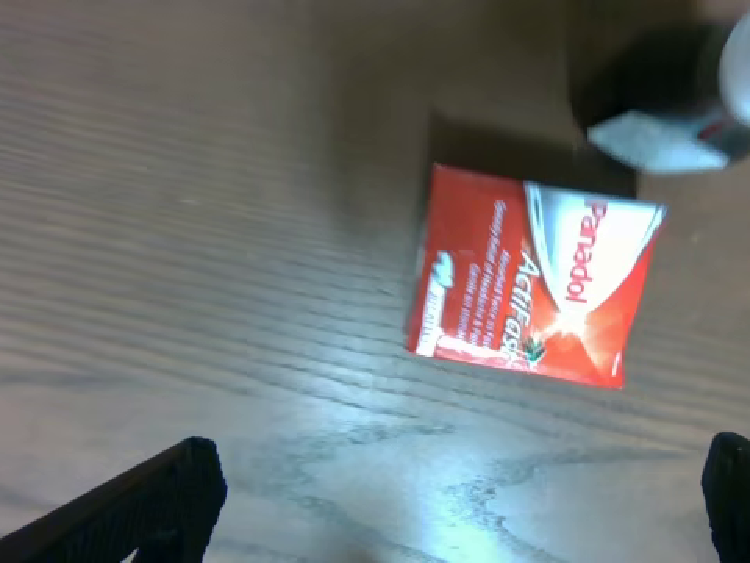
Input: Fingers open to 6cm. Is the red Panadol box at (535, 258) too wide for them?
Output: yes
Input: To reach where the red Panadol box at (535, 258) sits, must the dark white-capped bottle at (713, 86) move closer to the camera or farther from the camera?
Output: farther
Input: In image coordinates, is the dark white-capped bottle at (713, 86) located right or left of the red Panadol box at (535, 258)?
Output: right
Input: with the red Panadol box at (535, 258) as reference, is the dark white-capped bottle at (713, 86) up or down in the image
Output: up
